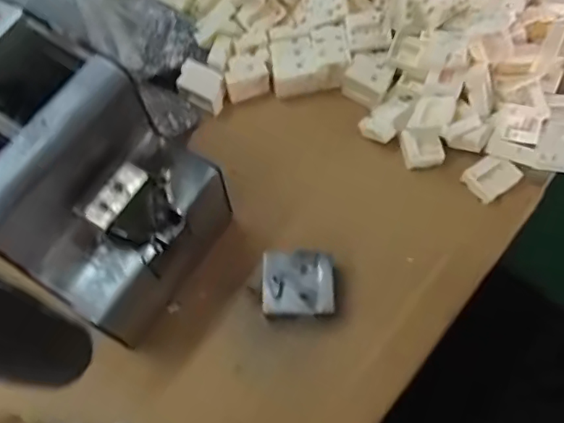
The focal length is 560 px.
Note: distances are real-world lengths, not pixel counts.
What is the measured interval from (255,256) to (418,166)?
14.8cm

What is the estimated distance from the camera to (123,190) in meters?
0.332

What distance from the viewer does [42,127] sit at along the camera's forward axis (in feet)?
0.998

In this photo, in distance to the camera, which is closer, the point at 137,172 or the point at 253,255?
the point at 137,172

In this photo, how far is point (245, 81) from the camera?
18.30 inches

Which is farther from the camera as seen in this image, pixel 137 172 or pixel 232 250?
pixel 232 250

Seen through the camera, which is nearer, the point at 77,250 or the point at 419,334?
the point at 77,250

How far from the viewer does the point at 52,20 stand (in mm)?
389

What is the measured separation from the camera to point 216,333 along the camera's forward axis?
1.324ft

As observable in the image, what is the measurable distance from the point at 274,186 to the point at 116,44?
0.564ft

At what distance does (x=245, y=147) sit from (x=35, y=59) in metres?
0.170

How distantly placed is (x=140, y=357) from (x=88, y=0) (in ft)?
0.892

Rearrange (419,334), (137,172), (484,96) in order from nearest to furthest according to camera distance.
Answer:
1. (137,172)
2. (419,334)
3. (484,96)

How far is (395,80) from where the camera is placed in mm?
460

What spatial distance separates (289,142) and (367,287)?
0.135 meters

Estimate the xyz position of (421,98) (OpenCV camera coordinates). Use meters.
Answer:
(0.111, -0.090, 0.449)

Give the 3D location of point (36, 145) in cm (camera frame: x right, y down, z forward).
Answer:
(-13.4, -3.6, 30.0)

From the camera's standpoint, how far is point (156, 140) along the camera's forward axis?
37.3 centimetres

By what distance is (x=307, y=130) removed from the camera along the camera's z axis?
1.524 feet

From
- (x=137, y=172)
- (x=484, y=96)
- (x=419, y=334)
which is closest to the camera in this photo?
(x=137, y=172)

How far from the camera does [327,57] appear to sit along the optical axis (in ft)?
1.514

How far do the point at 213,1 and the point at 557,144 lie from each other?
0.313 m

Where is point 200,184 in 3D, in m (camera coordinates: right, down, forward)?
(-0.053, -0.018, 0.362)
